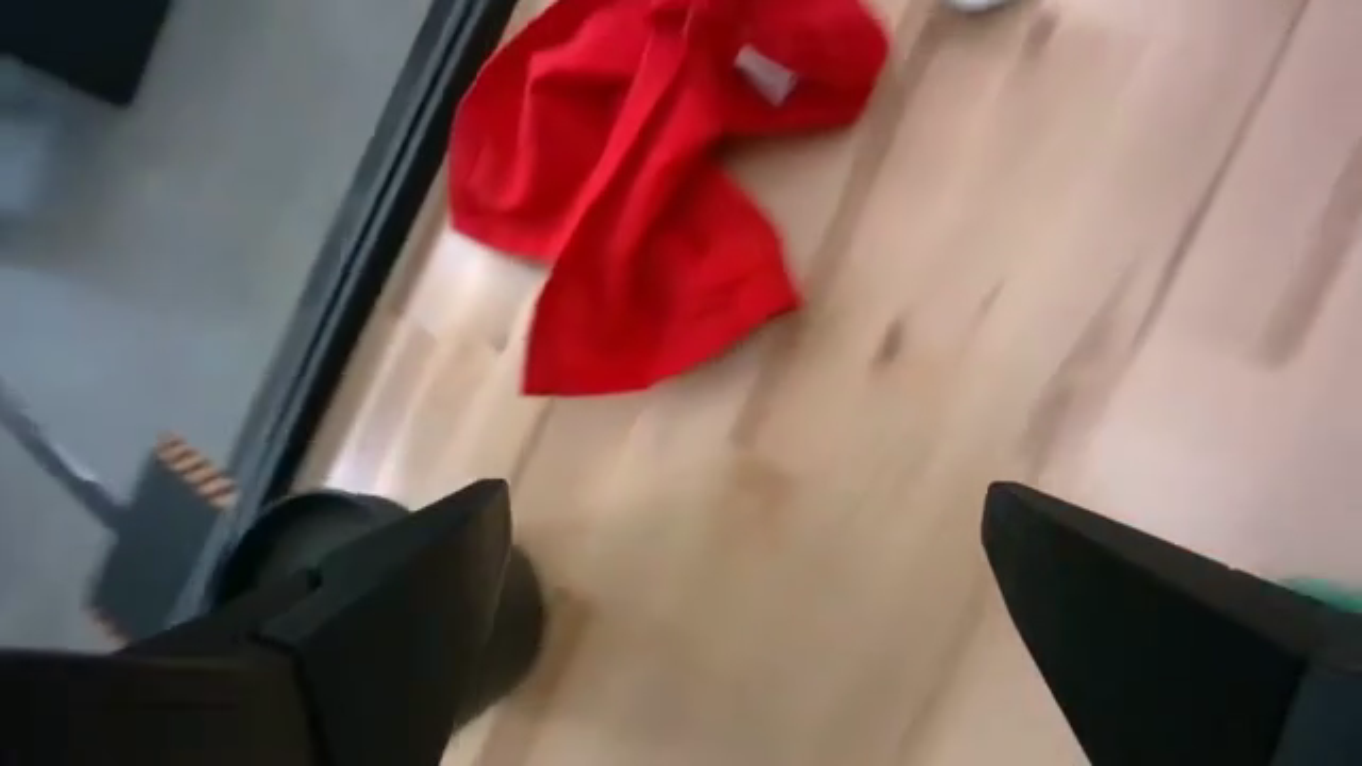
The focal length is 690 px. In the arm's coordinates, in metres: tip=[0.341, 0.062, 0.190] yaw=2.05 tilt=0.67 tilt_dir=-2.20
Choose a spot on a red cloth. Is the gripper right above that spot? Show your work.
Red cloth: pixel (637, 173)
Spot straight below the gripper: (873, 541)
Error right in the picture: about -0.098 m
Error up in the picture: about 0.178 m
Picture right, in the arm's axes = (cos(yaw), sin(yaw)) = (cos(2.05), sin(2.05)) = (-0.461, 0.887)
Picture up, in the arm's axes = (-sin(yaw), cos(yaw)) = (-0.887, -0.461)
Move = error right * picture right + error up * picture up = -0.098 * (-0.461, 0.887) + 0.178 * (-0.887, -0.461) = (-0.113, -0.169) m
New position = tip + move = (0.341, 0.062) + (-0.113, -0.169) = (0.228, -0.107) m
Length of the move = sqrt((-0.113)^2 + (-0.169)^2) = 0.203 m
Lined up (within 0.02 m)? 0.203 >= 0.02, so no
